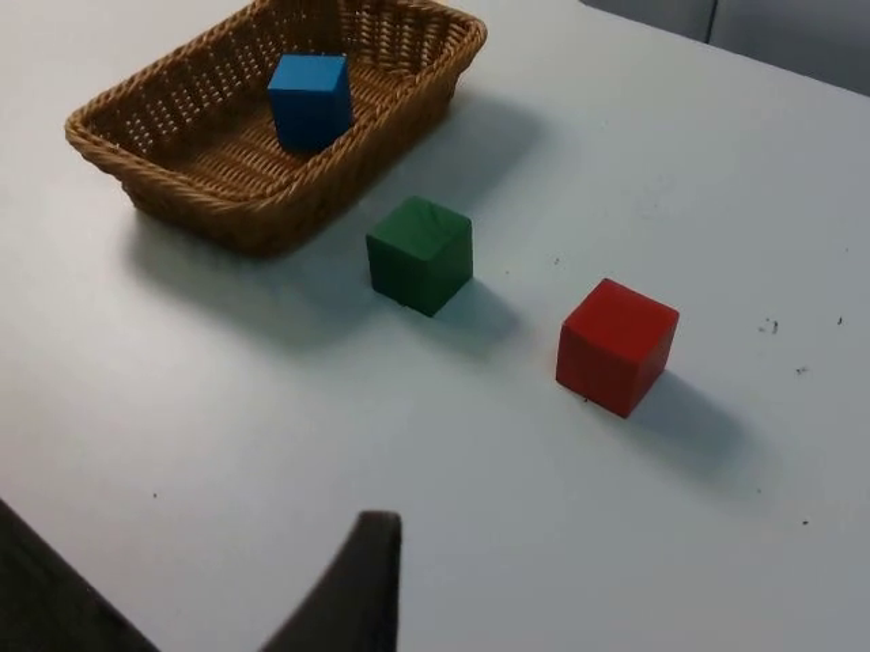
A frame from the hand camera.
To grasp the blue cube @ column 309, row 87, the gripper must open about 6.2 cm.
